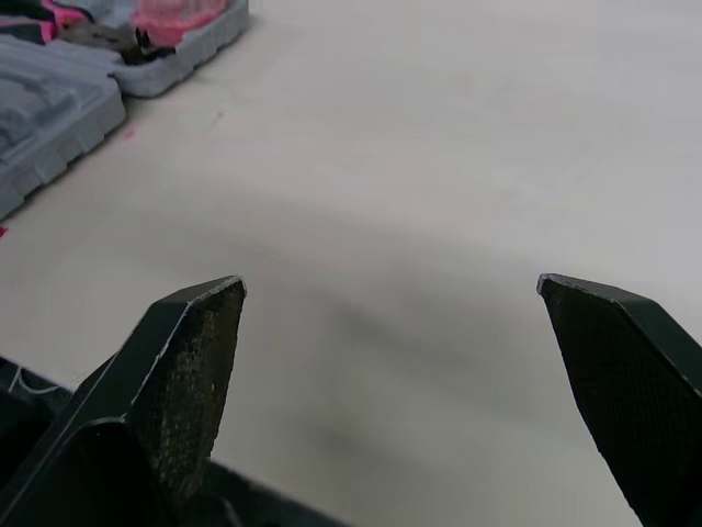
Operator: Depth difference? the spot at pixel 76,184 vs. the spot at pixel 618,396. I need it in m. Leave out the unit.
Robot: 0.140
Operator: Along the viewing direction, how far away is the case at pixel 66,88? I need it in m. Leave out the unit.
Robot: 0.242
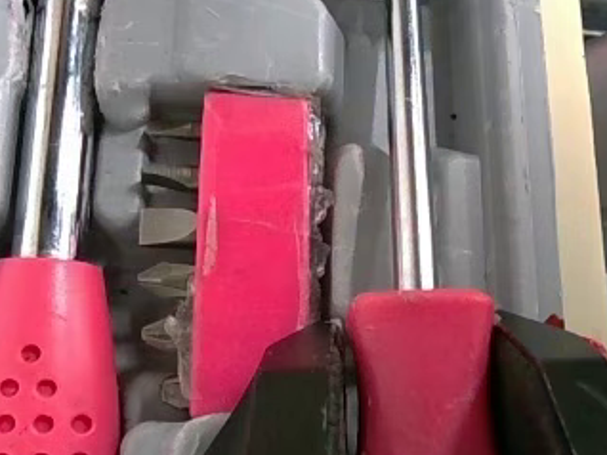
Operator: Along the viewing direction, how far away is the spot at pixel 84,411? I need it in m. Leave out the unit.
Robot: 0.098
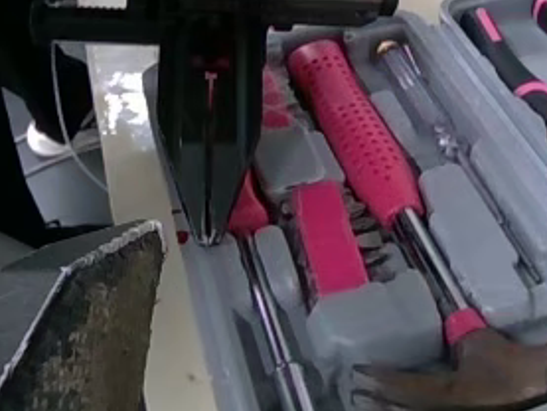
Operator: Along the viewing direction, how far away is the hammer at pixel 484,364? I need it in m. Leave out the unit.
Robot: 0.210
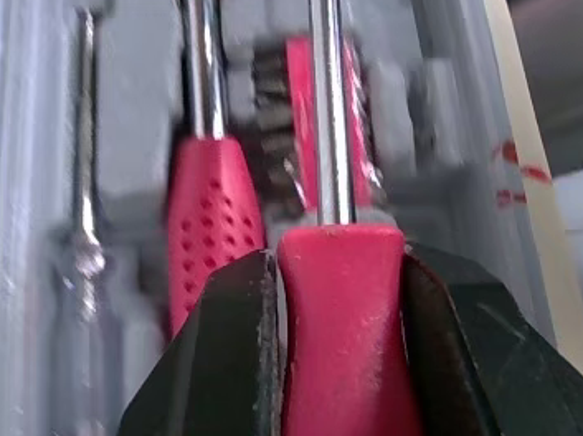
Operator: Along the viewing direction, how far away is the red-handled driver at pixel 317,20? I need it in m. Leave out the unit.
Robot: 0.106
